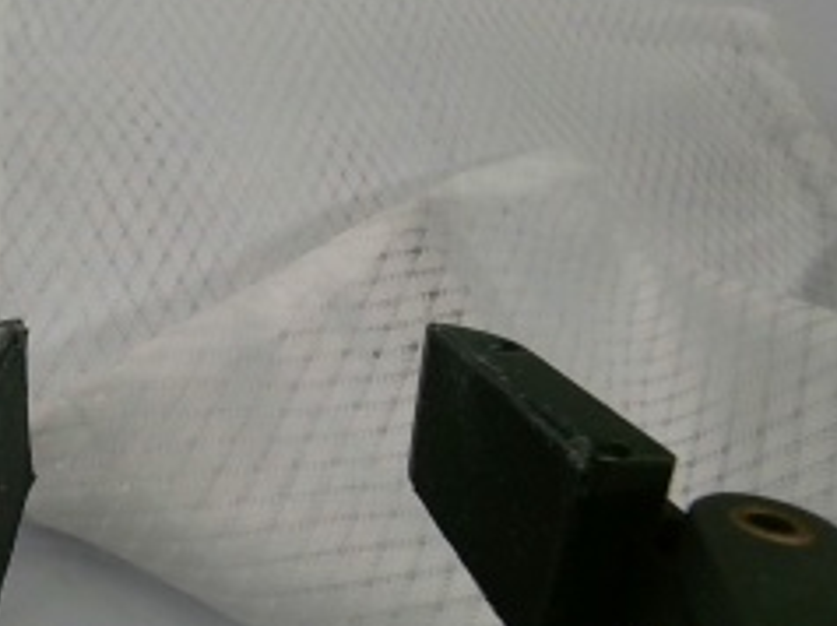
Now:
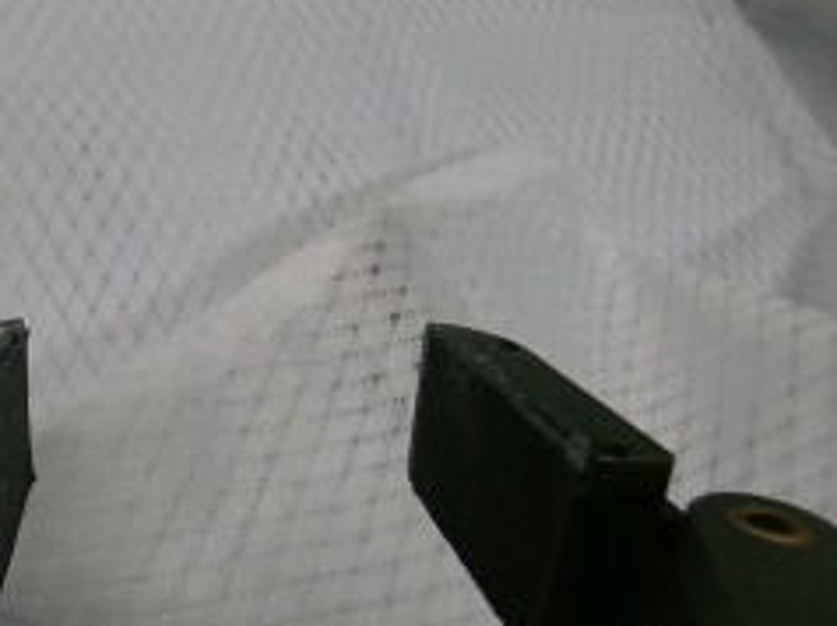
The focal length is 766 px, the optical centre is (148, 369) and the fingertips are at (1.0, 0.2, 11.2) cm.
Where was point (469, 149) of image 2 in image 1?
[502, 155]
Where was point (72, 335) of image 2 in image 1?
[133, 304]
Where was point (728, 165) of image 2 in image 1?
[747, 185]
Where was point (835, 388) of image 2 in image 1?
out of view
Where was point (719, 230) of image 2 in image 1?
[736, 241]
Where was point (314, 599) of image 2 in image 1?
[339, 570]
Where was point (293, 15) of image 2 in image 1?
[339, 30]
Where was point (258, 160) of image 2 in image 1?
[305, 157]
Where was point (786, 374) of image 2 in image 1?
[797, 367]
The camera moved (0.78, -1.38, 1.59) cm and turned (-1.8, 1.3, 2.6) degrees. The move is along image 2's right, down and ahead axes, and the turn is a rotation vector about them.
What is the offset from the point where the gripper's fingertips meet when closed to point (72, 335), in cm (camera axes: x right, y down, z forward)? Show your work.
Match in image 1: (133, 304)
Lens distortion: small
Without the rotation = (133, 304) rotated by (1.8, -1.3, -2.6) degrees = (112, 281)
Parallax in y = 281 − 335 = -54 px
Pixels from centre = 281 − 369 = -88 px
Depth = (focal length × move down − pixels from centre × move ahead) ÷ parallax = (766 × (-1.38) − (-88) × 1.59) ÷ (-54) = (-1057.08 − (-139.92)) ÷ (-54) = -917.16 ÷ (-54) = 17.0 cm
Right of the camera = (x − centre x) × depth ÷ focal length = (72 − 148) × 17.0 ÷ 766 = -1.7 cm
Down from the camera = (y − centre y) × depth ÷ focal length = (335 − 369) × 17.0 ÷ 766 = -0.8 cm
Offset = (right, down, depth) − fingertips = (-1.7, -0.8, 17.0) − (1.0, 0.2, 11.2) = (-2.7, -1.0, 5.8) cm
Between the fingers? no
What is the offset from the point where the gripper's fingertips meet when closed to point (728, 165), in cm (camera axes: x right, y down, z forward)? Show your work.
Match in image 1: (747, 185)
Lens distortion: small
Without the rotation = (747, 185) rotated by (1.8, -1.3, -2.6) degrees = (715, 136)
Parallax in y = 136 − 165 = -29 px
Pixels from centre = 136 − 369 = -233 px
Depth = (focal length × move down − pixels from centre × move ahead) ÷ parallax = (766 × (-1.38) − (-233) × 1.59) ÷ (-29) = (-1057.08 − (-370.47)) ÷ (-29) = -686.61 ÷ (-29) = 23.7 cm
Right of the camera ≈ 18.2 cm
Down from the camera ≈ -6.4 cm
Offset = (right, down, depth) − fingertips = (18.2, -6.4, 23.7) − (1.0, 0.2, 11.2) = (17.2, -6.6, 12.5) cm
Between the fingers? no
